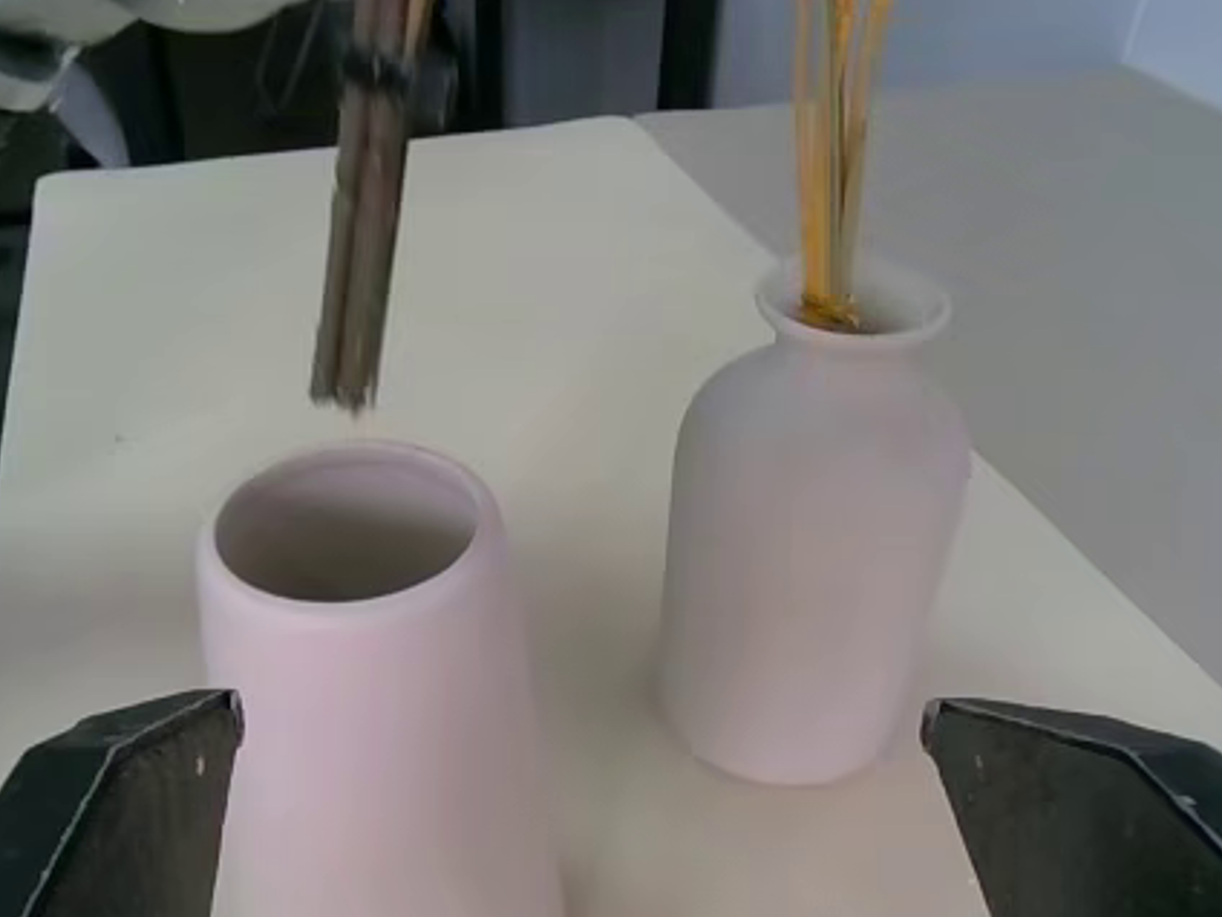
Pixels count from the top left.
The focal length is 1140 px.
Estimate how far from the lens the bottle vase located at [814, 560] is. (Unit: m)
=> ~0.284 metres
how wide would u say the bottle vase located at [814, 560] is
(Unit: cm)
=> ~7.5 centimetres
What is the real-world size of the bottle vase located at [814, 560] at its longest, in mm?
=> ~145 millimetres
